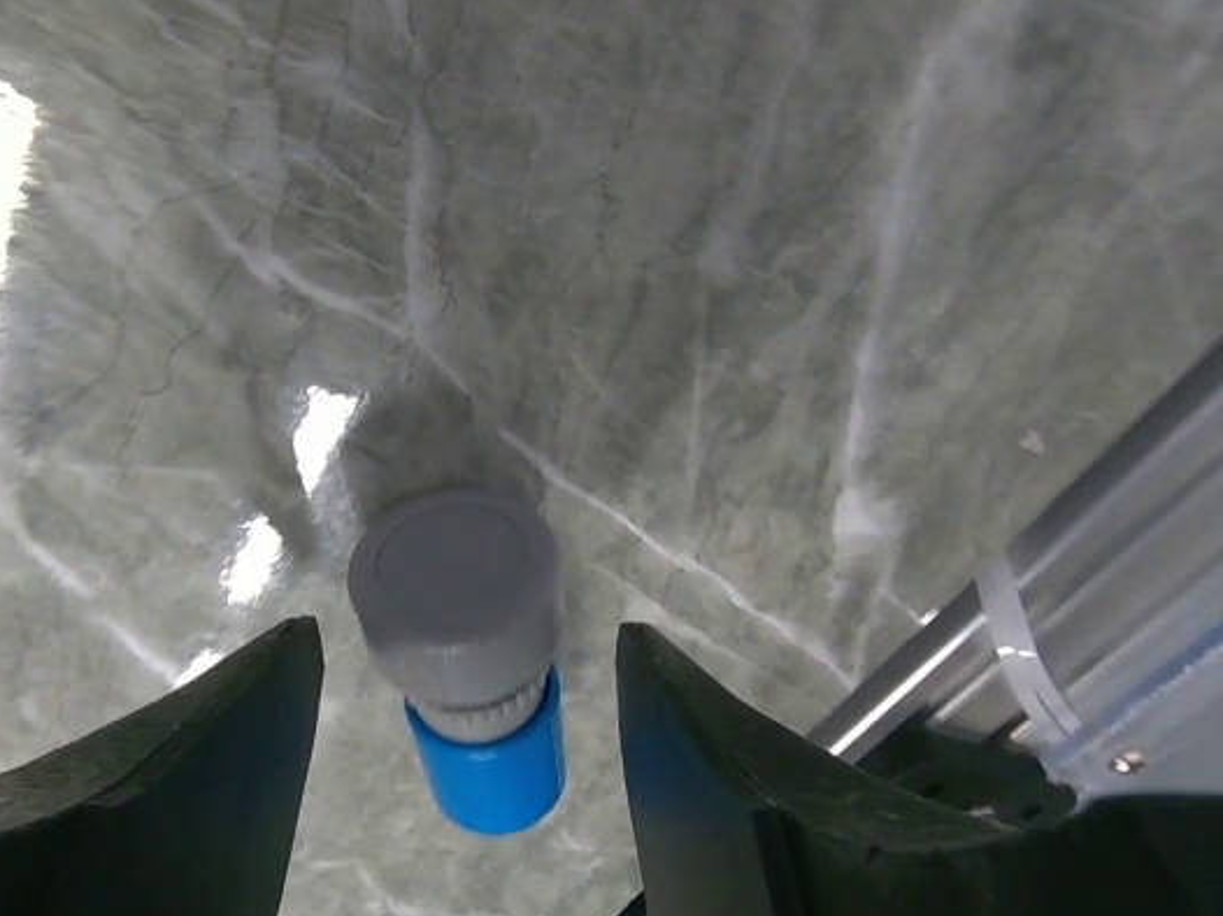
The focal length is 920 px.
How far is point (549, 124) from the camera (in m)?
0.116
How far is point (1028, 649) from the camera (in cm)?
20.4
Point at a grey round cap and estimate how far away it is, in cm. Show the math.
Pixel: (449, 570)
Edge pixels: (453, 491), (453, 707)
Apparent span = 707 - 491 = 216 px
Physical span ≈ 3.4 cm
Depth = focal length * physical span / apparent span = 920 * 3.4 / 216 = 14.5 cm
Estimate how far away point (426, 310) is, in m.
0.130
